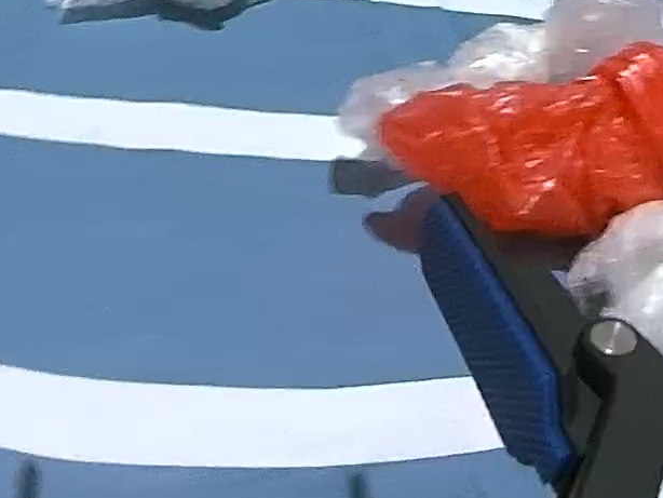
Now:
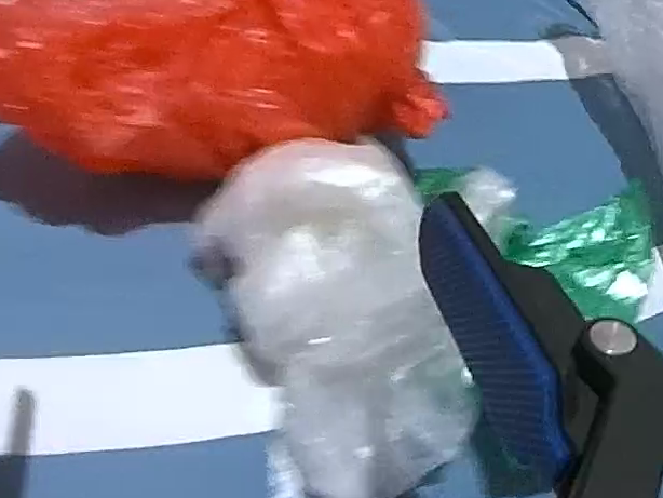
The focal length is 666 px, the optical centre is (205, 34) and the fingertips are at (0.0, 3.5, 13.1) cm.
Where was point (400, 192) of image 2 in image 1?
out of view
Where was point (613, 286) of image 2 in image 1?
out of view
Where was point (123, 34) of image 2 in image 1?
[530, 121]
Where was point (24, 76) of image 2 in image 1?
[471, 153]
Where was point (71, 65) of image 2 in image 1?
[498, 145]
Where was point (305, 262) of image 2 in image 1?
out of view
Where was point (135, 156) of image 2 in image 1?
[537, 216]
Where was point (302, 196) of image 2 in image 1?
out of view
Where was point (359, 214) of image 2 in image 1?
out of view
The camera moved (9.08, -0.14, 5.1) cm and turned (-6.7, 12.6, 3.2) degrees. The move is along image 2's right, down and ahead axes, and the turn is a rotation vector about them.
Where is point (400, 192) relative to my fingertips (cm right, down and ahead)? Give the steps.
In image 1: out of view, so can't triangulate
Depth by eye ≈ 16.0 cm
Right of the camera ≈ 4.9 cm
Down from the camera ≈ 4.0 cm
From the fingertips = (right, down, depth) − fingertips = (4.9, 4.0, 16.0) − (0.0, 3.5, 13.1) = (4.9, 0.5, 2.9) cm
Would the fingertips close on that exact spot? no
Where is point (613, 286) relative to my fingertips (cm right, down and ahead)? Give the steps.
In image 1: out of view, so can't triangulate
Depth by eye ≈ 14.3 cm
Right of the camera ≈ 10.8 cm
Down from the camera ≈ 6.7 cm
From the fingertips = (right, down, depth) − fingertips = (10.8, 6.7, 14.3) − (0.0, 3.5, 13.1) = (10.8, 3.2, 1.2) cm
Would the fingertips close on that exact spot? no
